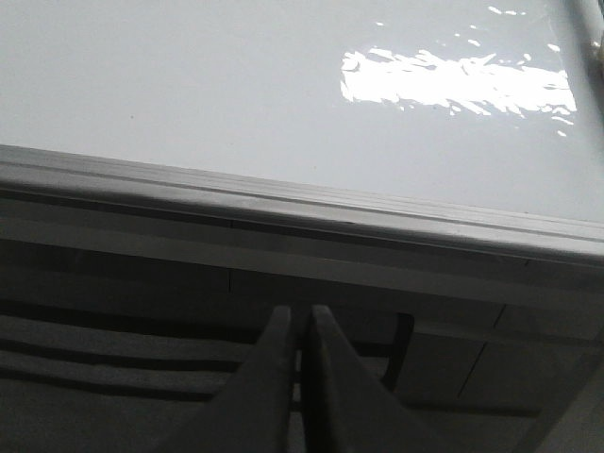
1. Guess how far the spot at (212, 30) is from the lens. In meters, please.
0.256 m
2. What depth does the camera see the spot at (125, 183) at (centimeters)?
23.3 cm
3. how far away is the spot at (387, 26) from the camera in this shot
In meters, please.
0.256 m
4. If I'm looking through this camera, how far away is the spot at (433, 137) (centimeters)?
24.7 cm
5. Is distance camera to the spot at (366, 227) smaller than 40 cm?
yes
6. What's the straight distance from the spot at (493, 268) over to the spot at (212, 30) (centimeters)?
19.8 cm
